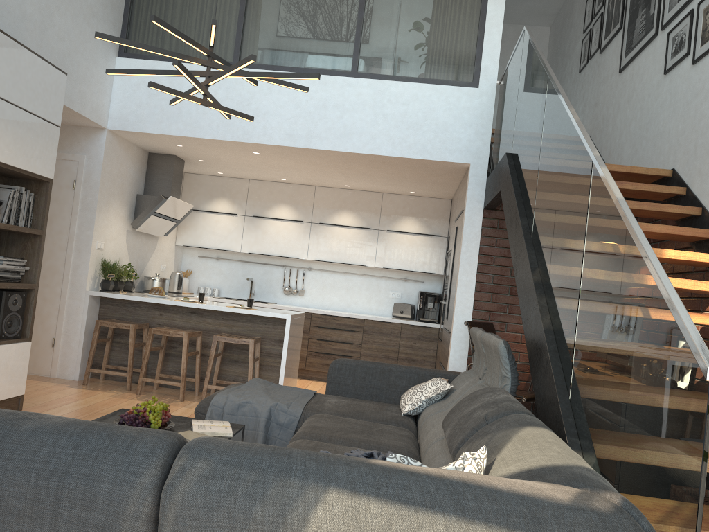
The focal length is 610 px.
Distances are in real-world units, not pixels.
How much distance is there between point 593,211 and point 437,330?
5094mm

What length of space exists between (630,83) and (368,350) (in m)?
3.98

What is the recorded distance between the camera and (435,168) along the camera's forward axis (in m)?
5.95

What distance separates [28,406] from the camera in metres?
4.58

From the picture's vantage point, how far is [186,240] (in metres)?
7.89

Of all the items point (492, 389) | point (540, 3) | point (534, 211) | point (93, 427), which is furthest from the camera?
point (540, 3)

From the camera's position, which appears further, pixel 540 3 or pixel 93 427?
pixel 540 3

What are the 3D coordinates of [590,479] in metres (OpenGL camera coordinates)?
(0.55, -0.50, -1.44)

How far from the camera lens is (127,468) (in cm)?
132

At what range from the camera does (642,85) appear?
5.26 m

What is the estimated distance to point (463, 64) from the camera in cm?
567

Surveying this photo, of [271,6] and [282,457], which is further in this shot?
[271,6]

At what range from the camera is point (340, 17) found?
5786 mm

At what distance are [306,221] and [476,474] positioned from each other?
21.5ft

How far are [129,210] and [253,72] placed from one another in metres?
3.95

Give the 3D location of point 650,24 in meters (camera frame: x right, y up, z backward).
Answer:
(2.50, 2.04, -5.18)

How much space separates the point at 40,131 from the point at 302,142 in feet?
7.34

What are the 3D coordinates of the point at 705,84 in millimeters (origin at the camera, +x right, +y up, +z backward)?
(2329, 1207, -4077)

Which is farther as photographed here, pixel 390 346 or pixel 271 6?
pixel 390 346

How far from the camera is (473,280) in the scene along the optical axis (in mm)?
5524

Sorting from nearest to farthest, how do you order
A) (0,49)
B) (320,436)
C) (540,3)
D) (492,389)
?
1. (492,389)
2. (320,436)
3. (0,49)
4. (540,3)

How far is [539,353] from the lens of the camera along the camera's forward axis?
2744mm

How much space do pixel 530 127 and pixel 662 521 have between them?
9.35 feet
